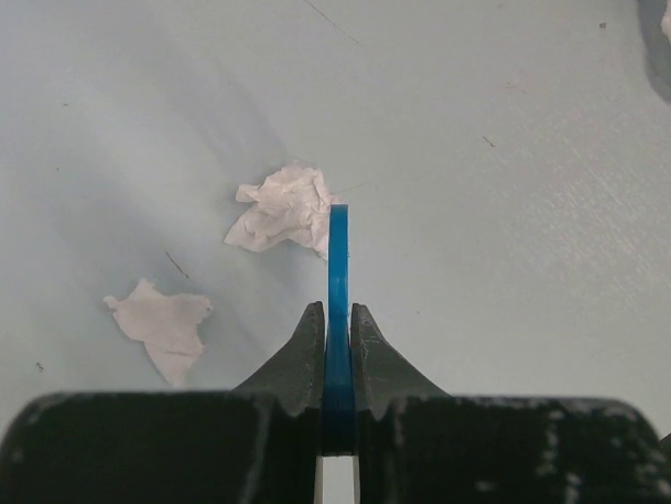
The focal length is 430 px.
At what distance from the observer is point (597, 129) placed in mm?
285

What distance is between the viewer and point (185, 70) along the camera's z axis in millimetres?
310

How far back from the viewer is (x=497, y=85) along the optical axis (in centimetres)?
29.0

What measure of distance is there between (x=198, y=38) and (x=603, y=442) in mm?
344

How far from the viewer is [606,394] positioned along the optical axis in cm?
29.3

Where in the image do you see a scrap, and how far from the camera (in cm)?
[284, 206], 30.8 cm

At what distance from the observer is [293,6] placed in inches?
11.83

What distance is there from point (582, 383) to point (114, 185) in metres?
0.366

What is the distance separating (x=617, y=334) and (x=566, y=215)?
9.0 centimetres

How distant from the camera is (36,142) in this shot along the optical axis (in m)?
0.324

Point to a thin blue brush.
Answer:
[338,253]

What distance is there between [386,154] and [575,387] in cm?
21.0

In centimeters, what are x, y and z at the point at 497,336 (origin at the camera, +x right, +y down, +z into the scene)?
(11.4, 6.0, 29.9)

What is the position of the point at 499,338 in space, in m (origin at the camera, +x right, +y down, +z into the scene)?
(0.115, 0.060, 0.298)

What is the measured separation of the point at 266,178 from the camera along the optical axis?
309mm

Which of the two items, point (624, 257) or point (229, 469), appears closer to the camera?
point (229, 469)

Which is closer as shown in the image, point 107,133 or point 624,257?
point 624,257

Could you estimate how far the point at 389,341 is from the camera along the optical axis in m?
0.306

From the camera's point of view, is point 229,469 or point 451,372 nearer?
point 229,469
